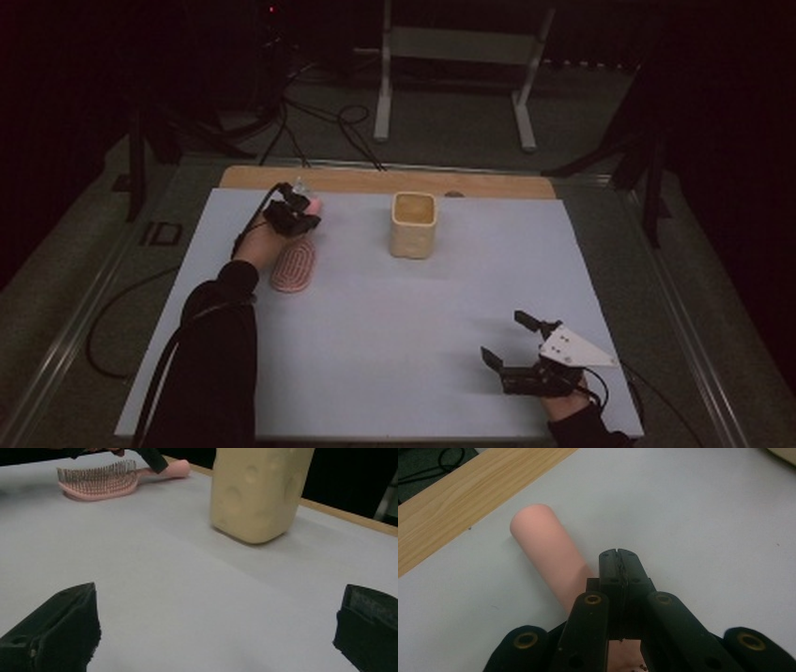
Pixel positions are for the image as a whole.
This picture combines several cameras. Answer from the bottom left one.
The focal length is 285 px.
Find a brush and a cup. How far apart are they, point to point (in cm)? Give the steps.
Brush: pixel (101, 481), depth: about 42.7 cm
Cup: pixel (261, 481), depth: about 27.7 cm
Offset in the image plane: about 20.9 cm
Depth offset = 42.7 - 27.7 = 15.0 cm
Distance = sqrt(offset in the image plane^2 + depth offset^2) = sqrt(20.9^2 + 15.0^2) = 25.7 cm
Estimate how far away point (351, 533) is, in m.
0.361
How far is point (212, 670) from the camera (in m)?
0.185
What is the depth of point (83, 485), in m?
0.414
